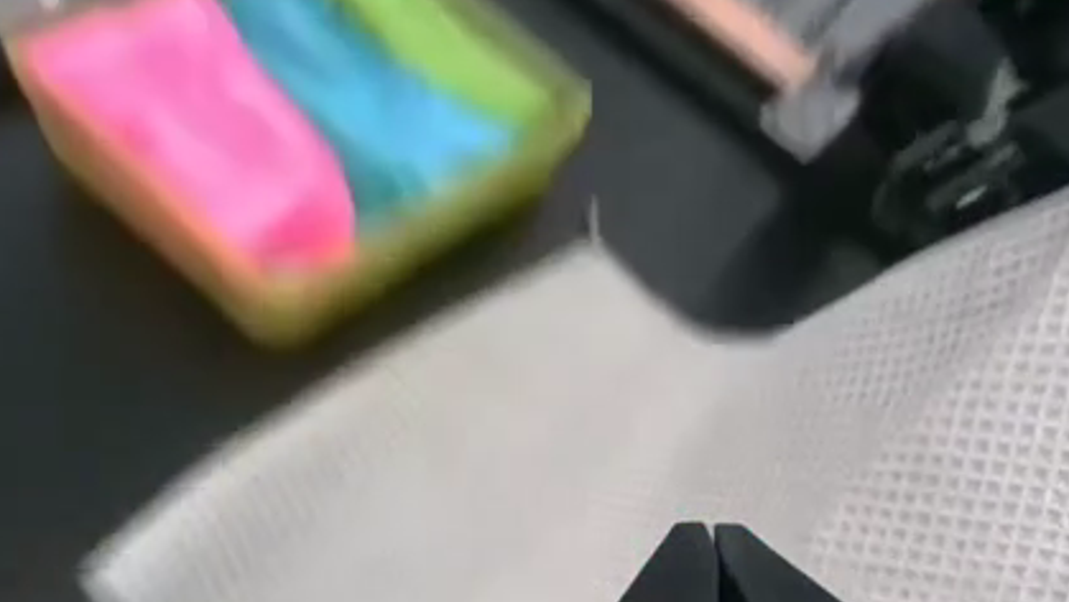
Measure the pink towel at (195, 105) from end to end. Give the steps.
True size ≈ 17.6 cm
Endpoints: (100, 10), (345, 256)
Apparent size = sqrt((345 - 100)^2 + (256 - 10)^2) = 347 px
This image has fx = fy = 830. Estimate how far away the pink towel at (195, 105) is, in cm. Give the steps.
Distance from the camera = focal length * true size / apparent size = 830 * 17.6 / 347 = 42.1 cm
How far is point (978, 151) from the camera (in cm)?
36.4
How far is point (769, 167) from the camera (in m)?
0.658
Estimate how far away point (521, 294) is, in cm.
49.3
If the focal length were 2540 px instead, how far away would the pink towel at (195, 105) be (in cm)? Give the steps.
Distance from the camera = focal length * true size / apparent size = 2540 * 17.6 / 347 = 128.8 cm
